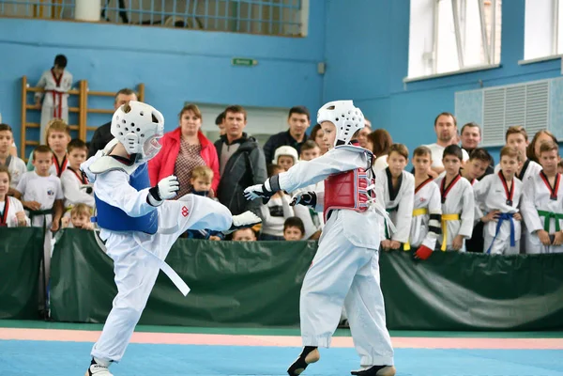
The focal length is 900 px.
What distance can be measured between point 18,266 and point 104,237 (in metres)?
3.43

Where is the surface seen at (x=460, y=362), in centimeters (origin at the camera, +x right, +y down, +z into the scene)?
(134, 130, 675)

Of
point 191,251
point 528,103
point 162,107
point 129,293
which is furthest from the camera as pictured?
point 162,107

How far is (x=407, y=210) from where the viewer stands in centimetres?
858

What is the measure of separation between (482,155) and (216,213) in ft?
15.9

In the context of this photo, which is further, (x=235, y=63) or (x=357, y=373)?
(x=235, y=63)

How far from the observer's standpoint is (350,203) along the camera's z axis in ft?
19.3

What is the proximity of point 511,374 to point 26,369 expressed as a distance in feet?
10.5

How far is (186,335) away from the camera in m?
8.02

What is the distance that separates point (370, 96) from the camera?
1630cm

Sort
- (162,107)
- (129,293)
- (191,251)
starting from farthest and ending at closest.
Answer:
(162,107), (191,251), (129,293)

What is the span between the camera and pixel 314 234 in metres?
9.27

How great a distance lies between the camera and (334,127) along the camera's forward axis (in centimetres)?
604

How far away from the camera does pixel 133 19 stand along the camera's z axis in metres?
16.8

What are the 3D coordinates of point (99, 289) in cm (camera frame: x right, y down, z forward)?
(-171, 96, 848)

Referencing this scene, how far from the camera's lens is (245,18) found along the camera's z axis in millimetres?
17422

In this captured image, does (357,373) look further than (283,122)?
No

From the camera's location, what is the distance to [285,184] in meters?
5.79

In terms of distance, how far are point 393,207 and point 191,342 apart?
2419mm

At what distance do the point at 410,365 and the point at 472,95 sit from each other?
27.3 ft

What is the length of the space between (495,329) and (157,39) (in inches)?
369

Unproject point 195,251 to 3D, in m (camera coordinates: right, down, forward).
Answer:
(-0.82, 0.60, 8.60)

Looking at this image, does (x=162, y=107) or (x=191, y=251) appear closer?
(x=191, y=251)
